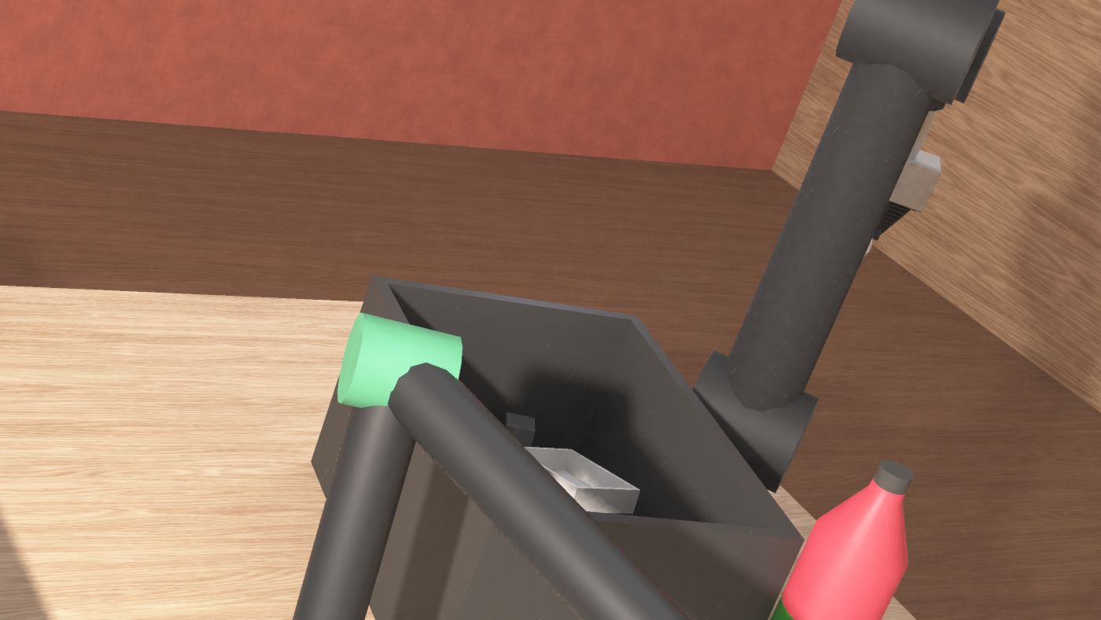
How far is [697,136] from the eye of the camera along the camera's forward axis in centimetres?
520.5

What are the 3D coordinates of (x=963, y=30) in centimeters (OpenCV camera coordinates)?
(37.1, -25.1, 165.4)

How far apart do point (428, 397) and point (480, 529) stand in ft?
0.766

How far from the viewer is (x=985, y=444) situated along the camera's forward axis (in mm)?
4142

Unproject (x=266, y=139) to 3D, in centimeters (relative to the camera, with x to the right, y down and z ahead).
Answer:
(-66.7, -40.0, 432.9)

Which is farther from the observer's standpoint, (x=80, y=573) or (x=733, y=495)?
(x=733, y=495)

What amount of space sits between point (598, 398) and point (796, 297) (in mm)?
276

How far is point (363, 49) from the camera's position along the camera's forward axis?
14.467 ft

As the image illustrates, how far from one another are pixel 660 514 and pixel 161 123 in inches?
104.64

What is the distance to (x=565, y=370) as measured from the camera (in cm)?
192.7

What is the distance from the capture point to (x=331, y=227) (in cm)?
399.8

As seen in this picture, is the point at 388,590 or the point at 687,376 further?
the point at 687,376

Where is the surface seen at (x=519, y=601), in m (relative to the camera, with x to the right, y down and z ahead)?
(-0.026, 0.244, 1.539)

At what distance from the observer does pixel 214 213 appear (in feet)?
12.663

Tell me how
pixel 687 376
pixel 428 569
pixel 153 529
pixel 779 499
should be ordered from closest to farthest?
pixel 428 569
pixel 153 529
pixel 779 499
pixel 687 376

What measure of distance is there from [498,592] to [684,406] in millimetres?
355

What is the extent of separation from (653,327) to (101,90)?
1332 mm

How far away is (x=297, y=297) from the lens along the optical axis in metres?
3.641

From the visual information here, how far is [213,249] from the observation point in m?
3.707

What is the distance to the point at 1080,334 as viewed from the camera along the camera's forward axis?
4.616 m

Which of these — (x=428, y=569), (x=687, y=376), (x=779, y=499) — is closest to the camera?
(x=428, y=569)

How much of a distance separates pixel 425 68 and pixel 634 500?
2871 mm

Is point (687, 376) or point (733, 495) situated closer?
point (733, 495)
